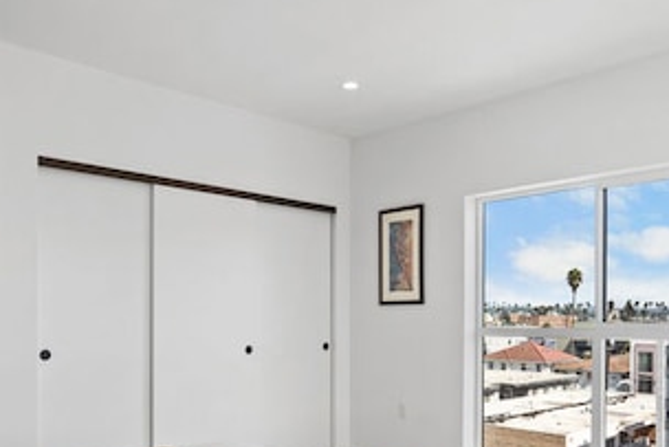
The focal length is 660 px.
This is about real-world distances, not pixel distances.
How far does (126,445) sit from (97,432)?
0.21 meters

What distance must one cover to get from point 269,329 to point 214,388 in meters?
0.63

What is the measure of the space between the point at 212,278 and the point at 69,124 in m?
1.29

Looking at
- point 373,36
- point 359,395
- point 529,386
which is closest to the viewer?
point 373,36

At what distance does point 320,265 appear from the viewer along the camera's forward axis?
17.1ft

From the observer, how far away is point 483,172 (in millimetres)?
4556

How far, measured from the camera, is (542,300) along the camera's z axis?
4301 millimetres

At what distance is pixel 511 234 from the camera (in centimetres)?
457

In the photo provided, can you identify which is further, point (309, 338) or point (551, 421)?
point (309, 338)

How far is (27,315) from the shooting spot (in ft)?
11.8

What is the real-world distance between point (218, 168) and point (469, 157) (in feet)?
5.66

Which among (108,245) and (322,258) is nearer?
(108,245)

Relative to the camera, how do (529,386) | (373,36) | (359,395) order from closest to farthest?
(373,36) < (529,386) < (359,395)

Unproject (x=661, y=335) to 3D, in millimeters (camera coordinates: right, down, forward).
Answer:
(1878, 650, 3697)

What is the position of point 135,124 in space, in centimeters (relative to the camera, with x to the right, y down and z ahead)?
(-122, -58, 422)

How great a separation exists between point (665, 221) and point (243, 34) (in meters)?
2.58

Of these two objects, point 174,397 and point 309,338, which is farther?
point 309,338

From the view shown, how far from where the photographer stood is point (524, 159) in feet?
14.2

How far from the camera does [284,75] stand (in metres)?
4.17

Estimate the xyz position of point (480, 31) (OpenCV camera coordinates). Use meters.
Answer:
(0.75, -0.96, 3.54)

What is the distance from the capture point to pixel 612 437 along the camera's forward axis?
3.84 m

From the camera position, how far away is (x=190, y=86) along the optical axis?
4364mm

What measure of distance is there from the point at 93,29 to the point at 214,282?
1730mm
